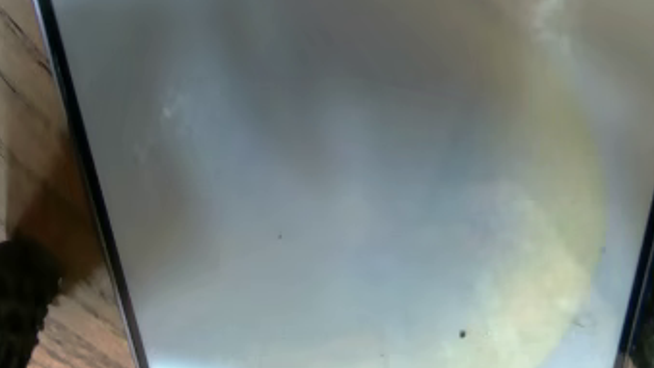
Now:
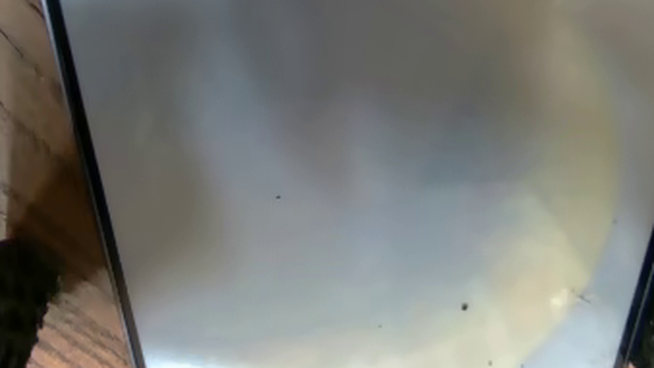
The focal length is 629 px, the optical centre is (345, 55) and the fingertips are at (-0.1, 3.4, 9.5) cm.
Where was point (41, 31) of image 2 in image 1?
[48, 85]
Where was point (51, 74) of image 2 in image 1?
[58, 123]
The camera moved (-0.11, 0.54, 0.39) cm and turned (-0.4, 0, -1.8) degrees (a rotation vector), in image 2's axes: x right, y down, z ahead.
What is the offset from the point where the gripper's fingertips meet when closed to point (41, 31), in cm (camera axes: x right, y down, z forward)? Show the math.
In image 1: (48, 85)
Lens distortion: small
With the camera's turn undone = (48, 85) rotated by (0.4, 0, 1.8) degrees = (47, 71)
Disparity in y = 71 - 31 = 40 px
Pixels from centre = 71 - 55 = 16 px
Depth = (focal length · move down - pixels from centre · move ahead) / disparity = (629 · 0.54 - 16 · 0.39) / 40 = (339.66 - 6.24) / 40 = 333.42 / 40 = 8.3 cm
Right of the camera = (x - centre x) · depth / focal length = (41 - 345) · 8.3 / 629 = -4.0 cm
Down from the camera = (y - centre y) · depth / focal length = (31 - 55) · 8.3 / 629 = -0.3 cm
From the fingertips = (right, down, depth) - fingertips = (-4.0, -0.3, 8.3) - (-0.1, 3.4, 9.5) = (-3.9, -3.7, -1.2) cm
Would the fingertips close on that exact spot? no
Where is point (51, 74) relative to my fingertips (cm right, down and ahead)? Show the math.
In image 1: (58, 123)
Lens distortion: small
With the camera's turn undone = (58, 123) rotated by (0.4, 0, 1.8) degrees = (56, 110)
Disparity in y = 110 - 74 = 36 px
Pixels from centre = 110 - 55 = 55 px
Depth = (focal length · move down - pixels from centre · move ahead) / disparity = (629 · 0.54 - 55 · 0.39) / 36 = (339.66 - 21.45) / 36 = 318.21 / 36 = 8.8 cm
Right of the camera = (x - centre x) · depth / focal length = (51 - 345) · 8.8 / 629 = -4.1 cm
Down from the camera = (y - centre y) · depth / focal length = (74 - 55) · 8.8 / 629 = 0.3 cm
From the fingertips = (right, down, depth) - fingertips = (-4.1, 0.3, 8.8) - (-0.1, 3.4, 9.5) = (-4.0, -3.1, -0.7) cm
Would the fingertips close on that exact spot? no
